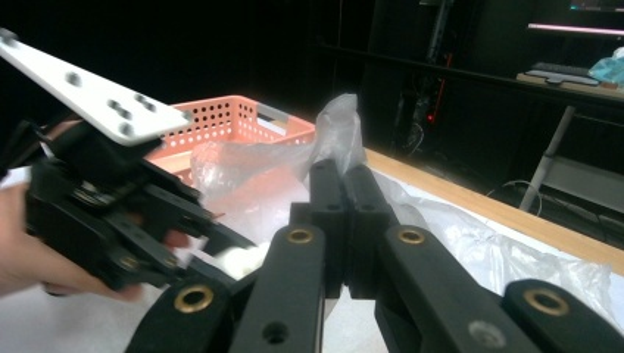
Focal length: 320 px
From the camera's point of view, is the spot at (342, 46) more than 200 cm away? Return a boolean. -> false
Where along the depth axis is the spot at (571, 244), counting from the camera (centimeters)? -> Approximately 40.4 cm.
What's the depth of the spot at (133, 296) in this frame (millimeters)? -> 186 mm from the camera.
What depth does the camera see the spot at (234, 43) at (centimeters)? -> Depth: 126.3 cm.
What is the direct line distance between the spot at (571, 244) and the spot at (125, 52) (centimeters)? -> The distance is about 115.3 cm.
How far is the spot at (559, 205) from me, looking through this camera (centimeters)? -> Estimated at 145.6 cm.
